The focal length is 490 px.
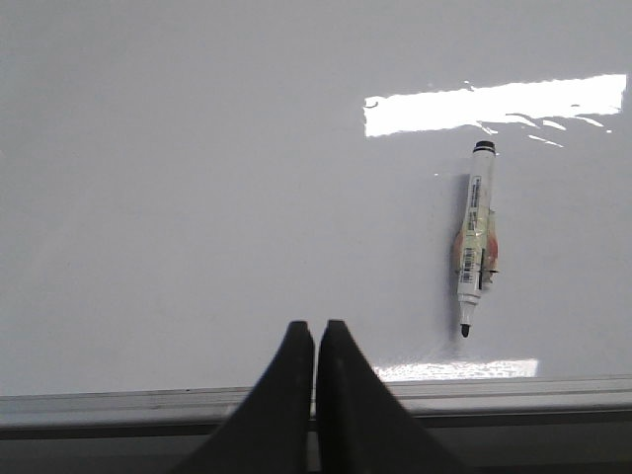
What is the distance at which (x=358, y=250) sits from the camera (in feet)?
1.135

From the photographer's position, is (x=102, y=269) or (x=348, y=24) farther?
(x=348, y=24)

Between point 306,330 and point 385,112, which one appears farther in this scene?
point 385,112

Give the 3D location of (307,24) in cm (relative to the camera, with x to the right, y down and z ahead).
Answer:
(-0.8, -16.3, 41.3)

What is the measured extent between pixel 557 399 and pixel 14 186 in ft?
1.330

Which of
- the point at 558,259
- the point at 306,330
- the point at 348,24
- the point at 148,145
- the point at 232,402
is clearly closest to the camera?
the point at 306,330

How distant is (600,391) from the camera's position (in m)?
0.311

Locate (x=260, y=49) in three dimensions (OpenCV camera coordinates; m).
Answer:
(-0.047, -0.139, 0.406)

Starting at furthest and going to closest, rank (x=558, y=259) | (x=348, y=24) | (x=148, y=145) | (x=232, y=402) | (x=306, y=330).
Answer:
(x=348, y=24) > (x=148, y=145) > (x=558, y=259) > (x=232, y=402) > (x=306, y=330)

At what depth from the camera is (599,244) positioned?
34.6 cm

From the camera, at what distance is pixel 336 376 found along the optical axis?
0.087m

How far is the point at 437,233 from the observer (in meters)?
0.350

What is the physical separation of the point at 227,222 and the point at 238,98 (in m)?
0.106

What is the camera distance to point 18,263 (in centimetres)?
34.6

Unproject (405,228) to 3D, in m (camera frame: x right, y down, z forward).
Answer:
(0.064, 0.008, 0.351)

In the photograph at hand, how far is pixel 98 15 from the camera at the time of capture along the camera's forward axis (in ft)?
1.374

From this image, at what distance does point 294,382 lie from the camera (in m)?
0.084

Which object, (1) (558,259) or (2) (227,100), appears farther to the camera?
(2) (227,100)

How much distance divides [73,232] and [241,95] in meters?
0.163

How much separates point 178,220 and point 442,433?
0.231 meters

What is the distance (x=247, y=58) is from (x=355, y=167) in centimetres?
13.2

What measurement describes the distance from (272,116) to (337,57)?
7.5 cm

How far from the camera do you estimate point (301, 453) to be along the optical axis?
2.60 inches
